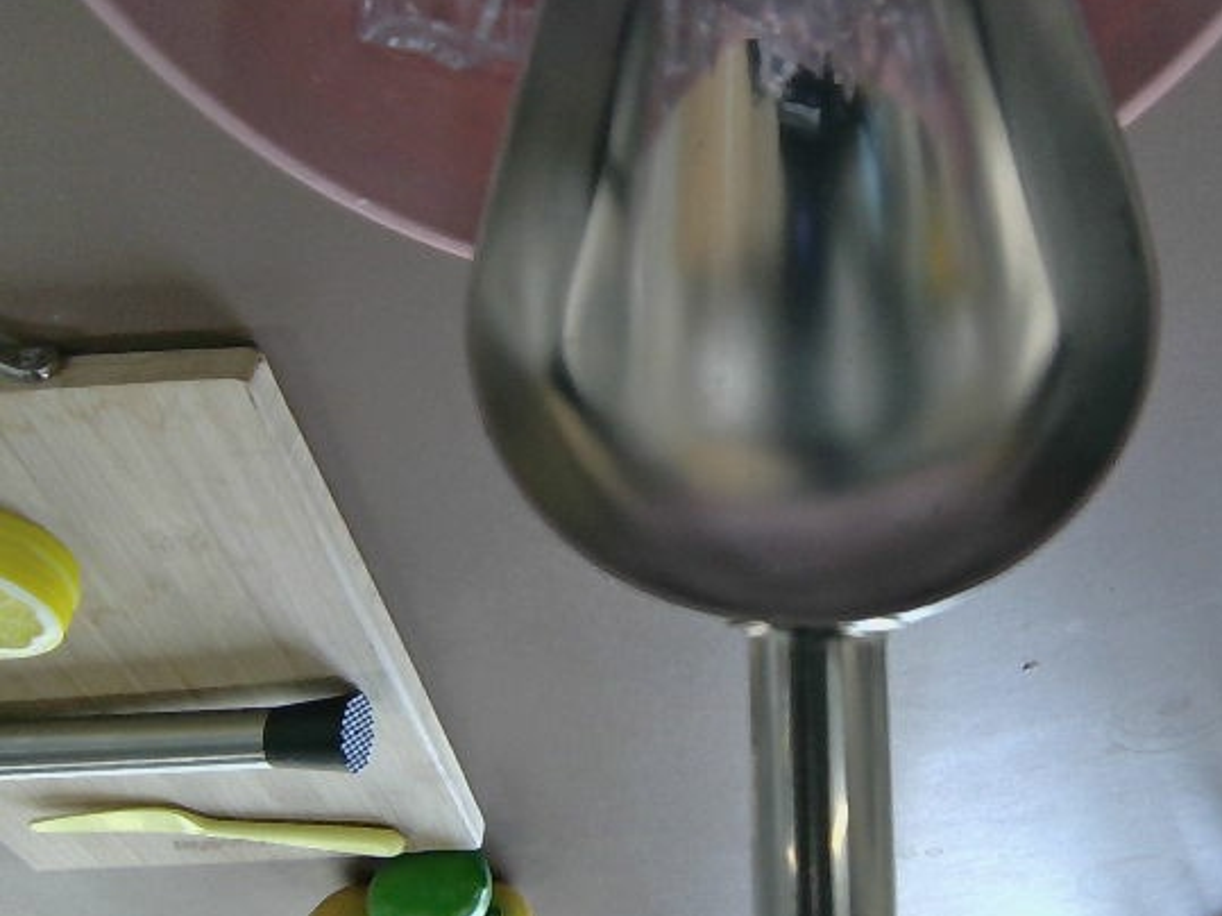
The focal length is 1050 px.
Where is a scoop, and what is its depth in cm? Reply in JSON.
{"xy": [812, 323], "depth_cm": 12.3}
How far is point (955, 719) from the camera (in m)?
0.502
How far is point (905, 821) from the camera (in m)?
0.581
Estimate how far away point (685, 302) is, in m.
0.127
